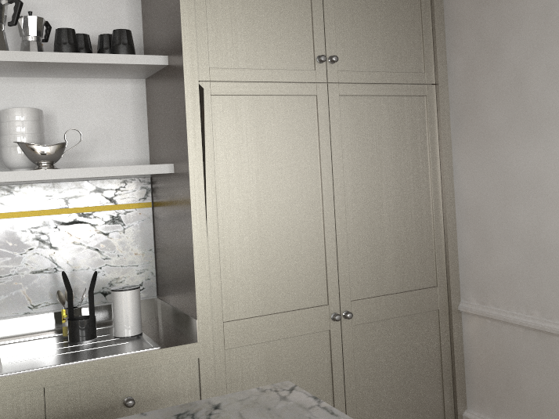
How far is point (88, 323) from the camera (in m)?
2.282
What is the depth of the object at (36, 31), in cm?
234.6
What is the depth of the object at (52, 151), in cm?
228.1
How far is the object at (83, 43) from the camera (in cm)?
240.8
